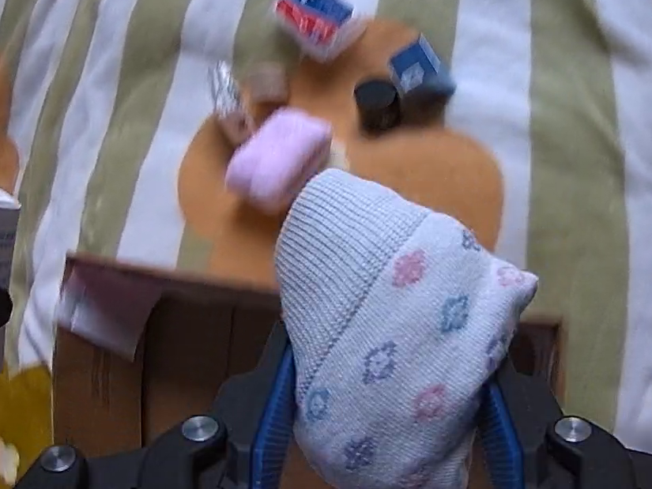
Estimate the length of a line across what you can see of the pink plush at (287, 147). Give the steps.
Actual span ~ 7.8 cm
Opposite edges: (245, 198), (314, 117)
Span in the image = sqrt((314 - 245)**2 + (198 - 117)**2) = 106 px
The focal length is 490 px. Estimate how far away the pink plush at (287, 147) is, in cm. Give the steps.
Distance from the camera = focal length * actual span / span in the image = 490 * 7.8 / 106 = 36.1 cm
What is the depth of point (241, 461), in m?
0.074
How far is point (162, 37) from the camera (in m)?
0.432
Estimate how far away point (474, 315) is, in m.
0.102
